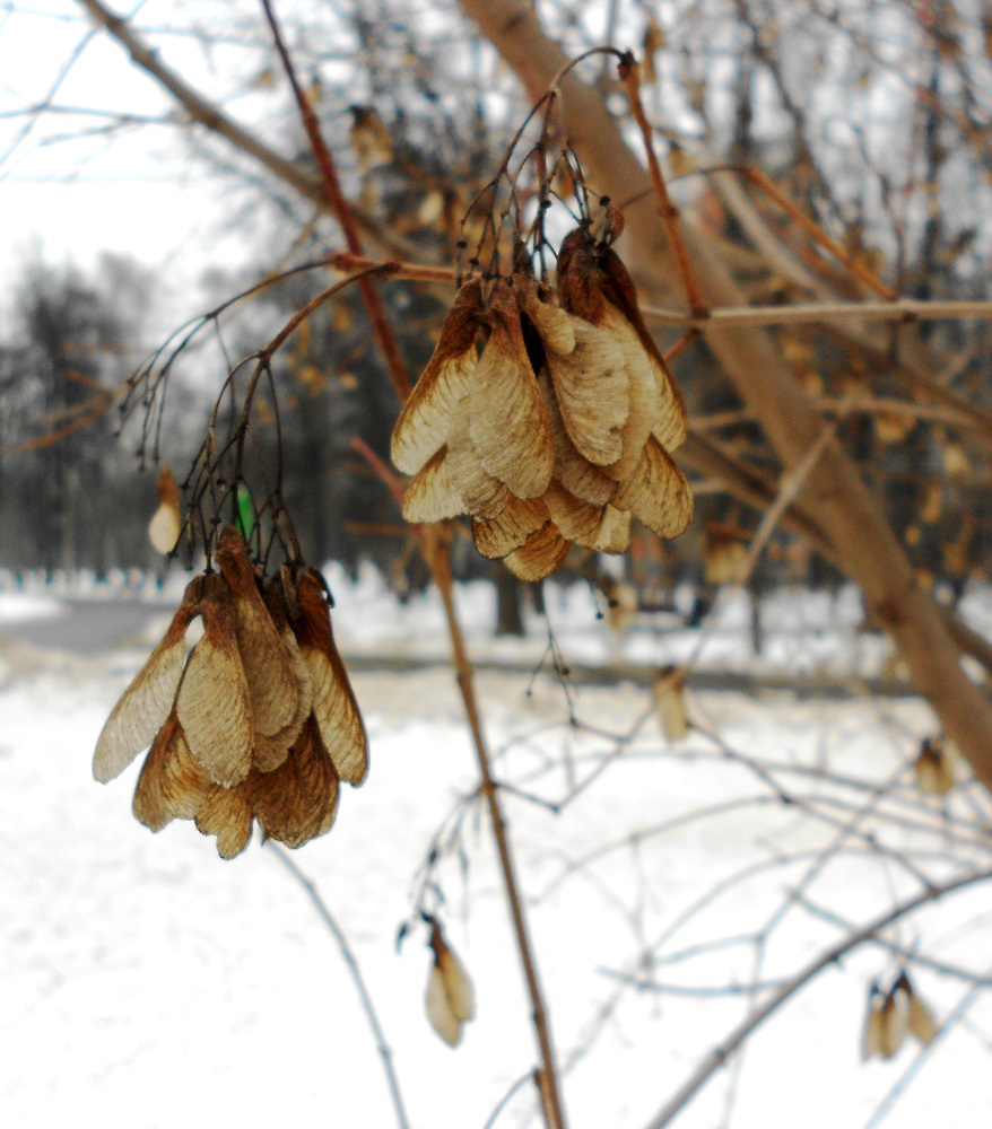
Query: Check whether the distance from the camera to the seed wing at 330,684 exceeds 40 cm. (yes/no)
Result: No.
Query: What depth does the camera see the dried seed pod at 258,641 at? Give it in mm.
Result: About 194 mm.
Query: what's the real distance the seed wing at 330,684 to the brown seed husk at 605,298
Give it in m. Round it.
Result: About 0.07 m.
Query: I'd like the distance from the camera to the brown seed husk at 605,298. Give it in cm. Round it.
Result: About 19 cm.
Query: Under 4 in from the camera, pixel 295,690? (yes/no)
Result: No.
